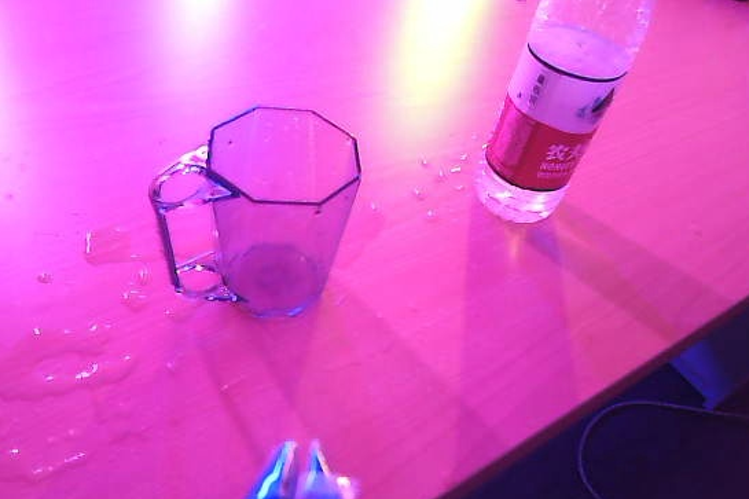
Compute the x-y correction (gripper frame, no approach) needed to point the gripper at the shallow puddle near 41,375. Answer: It's 16 cm left and 15 cm down in the gripper's frame.
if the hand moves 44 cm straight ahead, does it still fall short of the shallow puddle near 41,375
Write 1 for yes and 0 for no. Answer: 0
